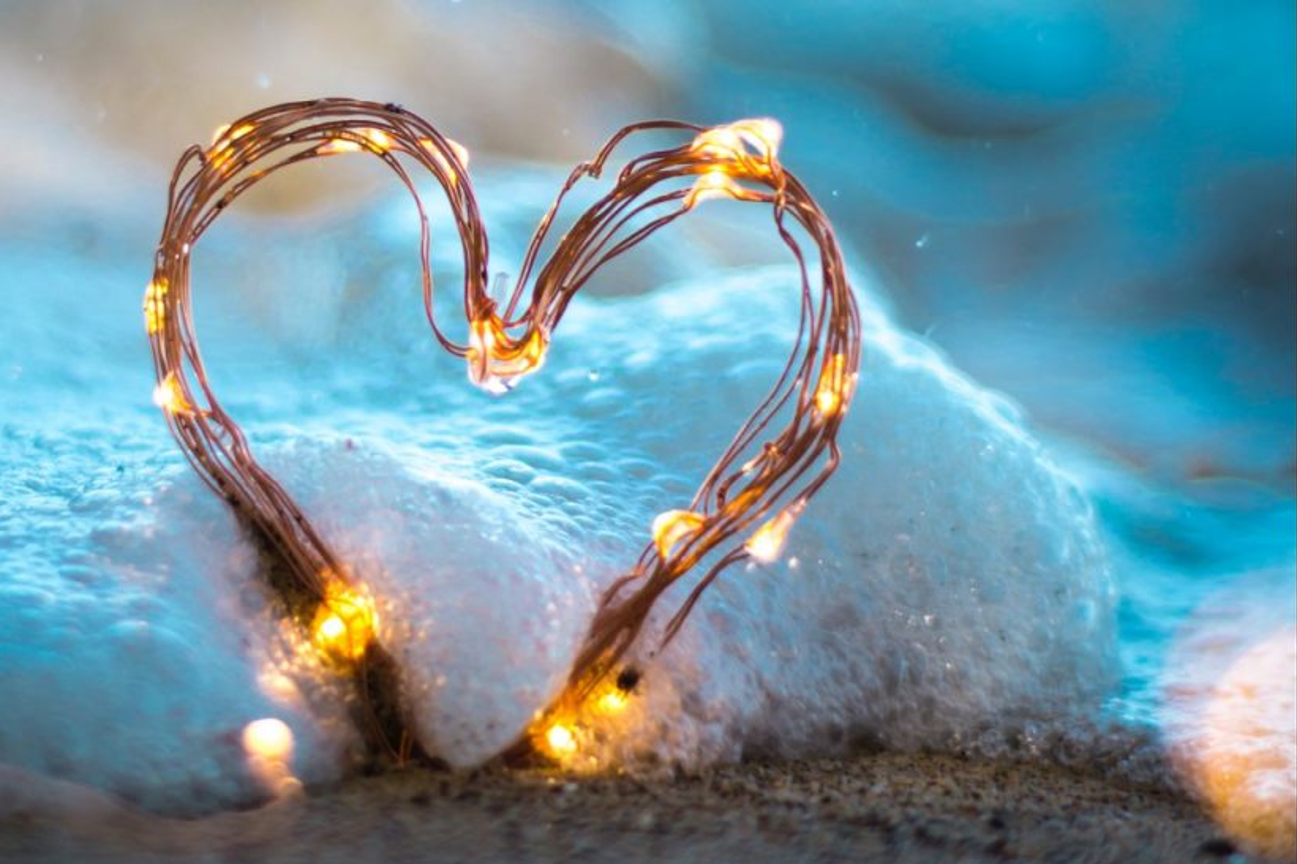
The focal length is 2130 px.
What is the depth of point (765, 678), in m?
0.331
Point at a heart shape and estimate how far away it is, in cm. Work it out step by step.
Location: (507, 356)
Edges: (144, 308), (838, 425)
Size in the image = √((838 − 144)² + (425 − 308)²) = 704 px
True size ≈ 10.0 cm
Depth = focal length × true size ÷ size in the image = 2130 × 10.0 ÷ 704 = 30.3 cm
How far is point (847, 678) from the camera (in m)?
0.336
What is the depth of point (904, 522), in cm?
35.6
